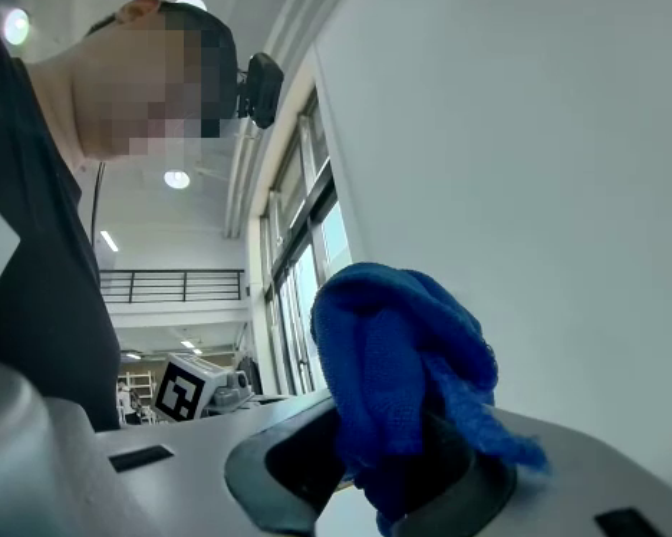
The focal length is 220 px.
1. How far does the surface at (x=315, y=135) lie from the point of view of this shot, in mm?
2752 mm.
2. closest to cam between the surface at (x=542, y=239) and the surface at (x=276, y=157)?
The surface at (x=542, y=239).
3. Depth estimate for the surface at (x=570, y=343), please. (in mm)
262 mm.
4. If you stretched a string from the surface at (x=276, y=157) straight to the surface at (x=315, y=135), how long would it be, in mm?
1218 mm.
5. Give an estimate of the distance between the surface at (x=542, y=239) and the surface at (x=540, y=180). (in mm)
137 mm.
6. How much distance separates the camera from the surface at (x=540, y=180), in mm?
334 mm.
